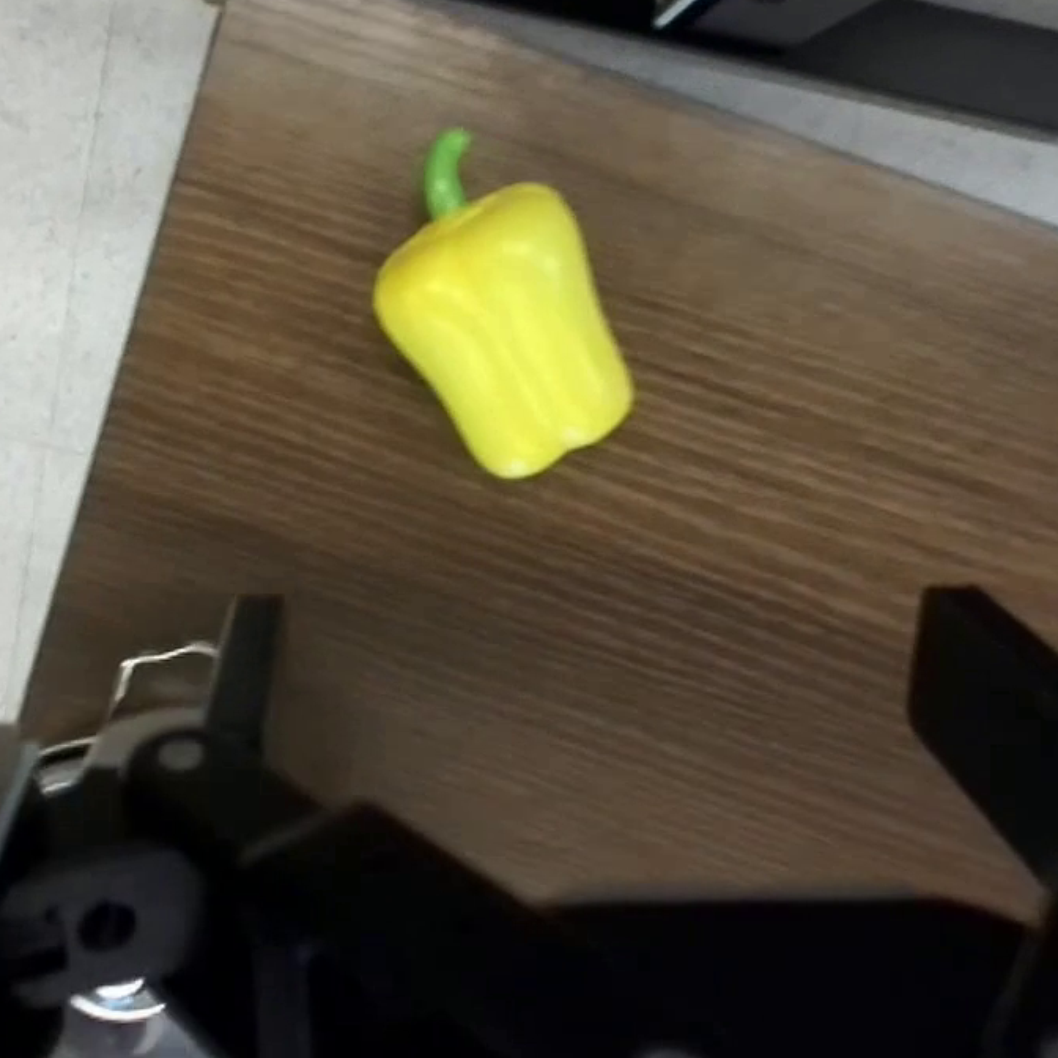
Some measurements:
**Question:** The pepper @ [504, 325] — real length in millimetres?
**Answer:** 63 millimeters

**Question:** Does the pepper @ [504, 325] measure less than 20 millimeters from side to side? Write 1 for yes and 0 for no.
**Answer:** 0

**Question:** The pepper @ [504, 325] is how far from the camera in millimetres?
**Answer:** 228 millimeters

